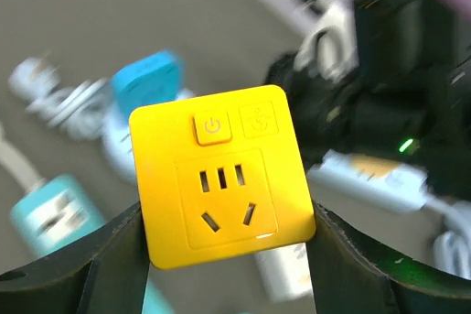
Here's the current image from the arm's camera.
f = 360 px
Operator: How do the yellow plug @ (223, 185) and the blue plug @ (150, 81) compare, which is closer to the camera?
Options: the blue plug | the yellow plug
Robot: the yellow plug
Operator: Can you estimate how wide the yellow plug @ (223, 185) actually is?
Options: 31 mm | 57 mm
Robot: 57 mm
